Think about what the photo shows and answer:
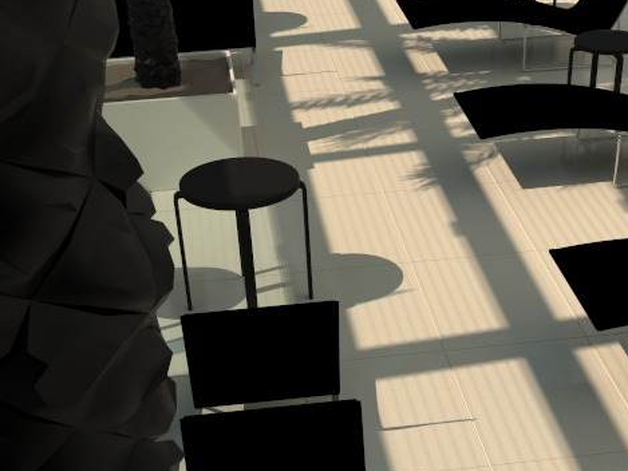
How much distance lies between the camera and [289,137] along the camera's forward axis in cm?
975

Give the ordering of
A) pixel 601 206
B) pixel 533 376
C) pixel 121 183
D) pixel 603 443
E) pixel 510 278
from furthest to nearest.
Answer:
pixel 601 206 → pixel 510 278 → pixel 533 376 → pixel 603 443 → pixel 121 183

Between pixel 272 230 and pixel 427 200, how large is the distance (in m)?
1.15

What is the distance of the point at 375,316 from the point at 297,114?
11.6ft

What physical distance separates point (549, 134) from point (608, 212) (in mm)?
1488

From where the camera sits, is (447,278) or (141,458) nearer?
(141,458)

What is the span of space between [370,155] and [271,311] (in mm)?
4143

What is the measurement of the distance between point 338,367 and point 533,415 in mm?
1130

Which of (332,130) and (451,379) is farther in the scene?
(332,130)

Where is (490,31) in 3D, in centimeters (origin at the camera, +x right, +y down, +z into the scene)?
(170, -189, 1205)

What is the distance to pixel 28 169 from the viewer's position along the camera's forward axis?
501mm

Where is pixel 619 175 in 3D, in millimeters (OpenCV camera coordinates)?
(2197, -418, 8750)

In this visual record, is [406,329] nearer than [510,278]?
Yes

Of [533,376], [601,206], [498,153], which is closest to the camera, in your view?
[533,376]

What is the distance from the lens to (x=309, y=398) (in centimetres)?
624

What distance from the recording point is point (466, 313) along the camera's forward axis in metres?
7.00

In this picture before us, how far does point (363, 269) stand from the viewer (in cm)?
759

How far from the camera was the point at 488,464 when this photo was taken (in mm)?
5600

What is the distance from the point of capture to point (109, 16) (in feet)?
1.82

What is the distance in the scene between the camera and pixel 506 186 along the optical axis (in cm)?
867

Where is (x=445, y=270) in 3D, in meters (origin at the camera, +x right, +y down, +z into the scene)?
(0.82, 0.22, 7.52)

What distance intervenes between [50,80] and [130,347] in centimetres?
13

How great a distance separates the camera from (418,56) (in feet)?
37.5
